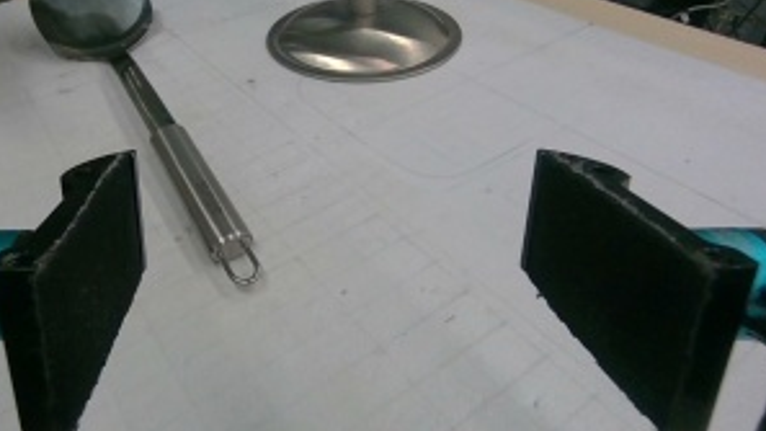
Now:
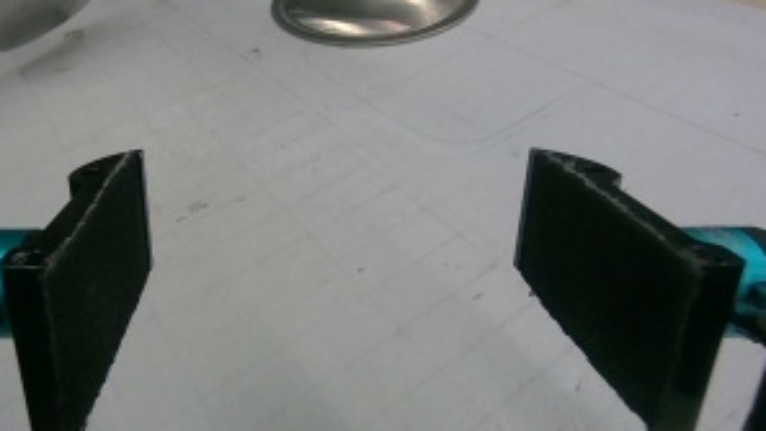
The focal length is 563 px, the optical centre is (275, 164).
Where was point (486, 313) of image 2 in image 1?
[457, 335]
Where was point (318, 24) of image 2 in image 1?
[310, 59]
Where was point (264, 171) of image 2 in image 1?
[256, 197]
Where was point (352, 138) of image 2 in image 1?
[339, 168]
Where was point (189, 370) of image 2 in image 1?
[184, 379]
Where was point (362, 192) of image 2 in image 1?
[347, 219]
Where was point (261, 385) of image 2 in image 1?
[250, 395]
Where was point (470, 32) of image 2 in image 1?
[452, 73]
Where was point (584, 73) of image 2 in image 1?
[554, 116]
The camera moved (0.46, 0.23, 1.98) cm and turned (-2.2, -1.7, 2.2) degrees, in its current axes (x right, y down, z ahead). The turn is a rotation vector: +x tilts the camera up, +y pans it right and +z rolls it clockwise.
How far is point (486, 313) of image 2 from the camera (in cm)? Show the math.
Same point in image 1: (457, 335)
Lens distortion: small
With the camera's turn undone = (457, 335) rotated by (2.2, 1.7, -2.2) degrees = (480, 306)
Shift in y = 306 - 313 = -7 px, too small to triangulate
Depth by eye ~ 19.8 cm
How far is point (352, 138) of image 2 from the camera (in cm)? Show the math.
Same point in image 1: (339, 168)
Lens distortion: small
With the camera's turn undone = (339, 168) rotated by (2.2, 1.7, -2.2) degrees = (356, 144)
Shift in y = 144 - 138 = 6 px, too small to triangulate
Depth by eye ~ 28.6 cm
